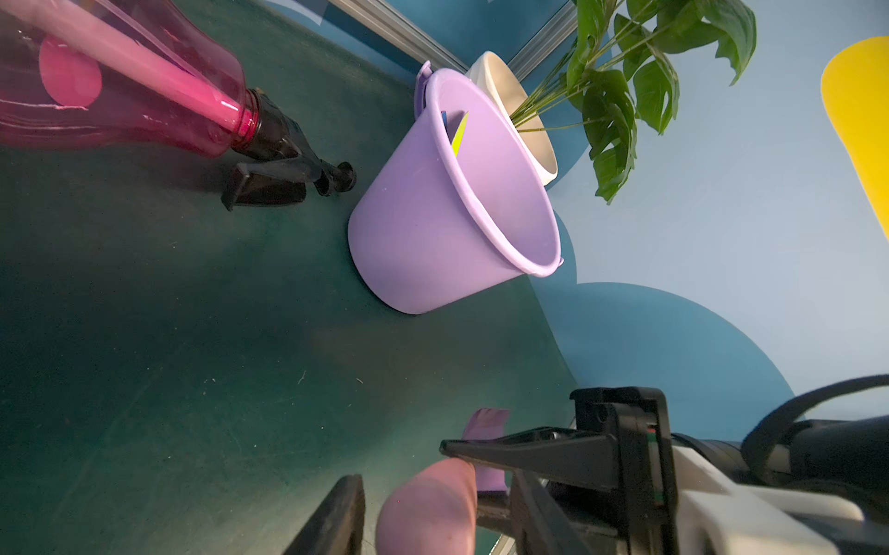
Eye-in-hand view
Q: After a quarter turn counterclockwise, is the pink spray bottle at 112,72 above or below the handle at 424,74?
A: below
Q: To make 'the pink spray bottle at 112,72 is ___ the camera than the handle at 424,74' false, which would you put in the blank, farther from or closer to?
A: farther from
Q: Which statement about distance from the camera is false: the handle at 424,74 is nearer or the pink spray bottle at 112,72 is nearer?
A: the handle is nearer
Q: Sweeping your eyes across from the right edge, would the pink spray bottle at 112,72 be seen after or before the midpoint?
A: after
